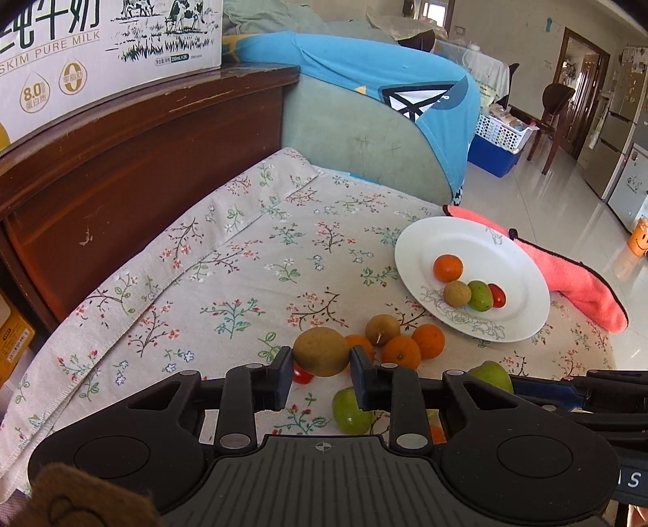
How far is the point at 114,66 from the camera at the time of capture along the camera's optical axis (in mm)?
186

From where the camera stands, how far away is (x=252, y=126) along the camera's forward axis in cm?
39.5

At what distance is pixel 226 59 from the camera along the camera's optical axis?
0.437 m

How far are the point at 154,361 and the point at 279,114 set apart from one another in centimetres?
42.6

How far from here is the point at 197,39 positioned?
266 mm

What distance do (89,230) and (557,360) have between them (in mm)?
500

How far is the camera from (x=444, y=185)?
46.5 centimetres

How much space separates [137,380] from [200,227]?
0.177 meters

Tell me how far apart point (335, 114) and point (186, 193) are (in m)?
0.284

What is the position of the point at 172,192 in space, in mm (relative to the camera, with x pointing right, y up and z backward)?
(-169, 97, -297)

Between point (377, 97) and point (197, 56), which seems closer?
point (197, 56)

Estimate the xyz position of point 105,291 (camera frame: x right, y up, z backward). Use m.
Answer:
(-0.199, -0.010, -0.222)

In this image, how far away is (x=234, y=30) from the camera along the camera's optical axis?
505 mm

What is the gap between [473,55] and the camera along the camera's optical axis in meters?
1.683

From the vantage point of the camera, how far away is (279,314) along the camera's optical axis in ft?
0.897

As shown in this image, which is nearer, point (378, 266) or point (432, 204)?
point (378, 266)

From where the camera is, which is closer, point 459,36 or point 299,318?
point 299,318
